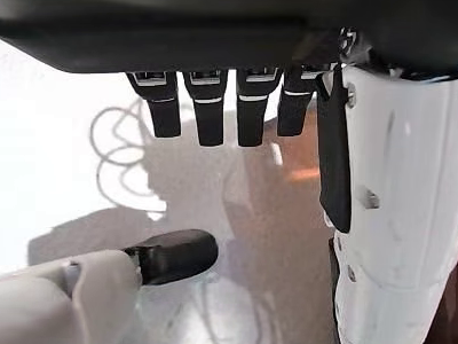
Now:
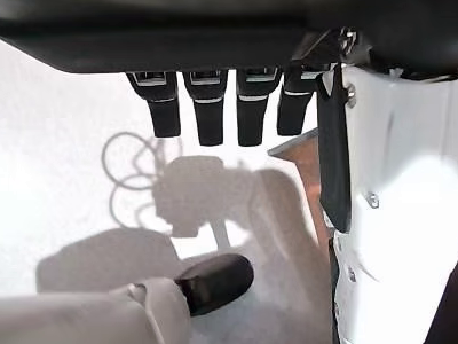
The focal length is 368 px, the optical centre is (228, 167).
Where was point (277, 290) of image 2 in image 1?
[241, 269]
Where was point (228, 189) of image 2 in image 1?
[205, 161]
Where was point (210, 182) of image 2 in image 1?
[187, 151]
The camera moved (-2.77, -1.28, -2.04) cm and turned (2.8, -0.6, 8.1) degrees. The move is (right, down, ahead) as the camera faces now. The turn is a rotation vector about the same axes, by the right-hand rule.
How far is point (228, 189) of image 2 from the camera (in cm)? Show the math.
Same point in image 1: (205, 161)
Lens distortion: small
With the camera's turn undone = (205, 161) rotated by (-2.8, 0.6, -8.1) degrees = (209, 182)
Parallax in x = 209 - 228 = -19 px
Pixels from centre = 209 - 228 = -19 px
Depth = (focal length * move right - pixels from centre * move ahead) / parallax = (368 * (-2.77) - (-19) * (-2.04)) / (-19) = (-1019.36 - 38.76) / (-19) = -1058.12 / (-19) = 55.7 cm
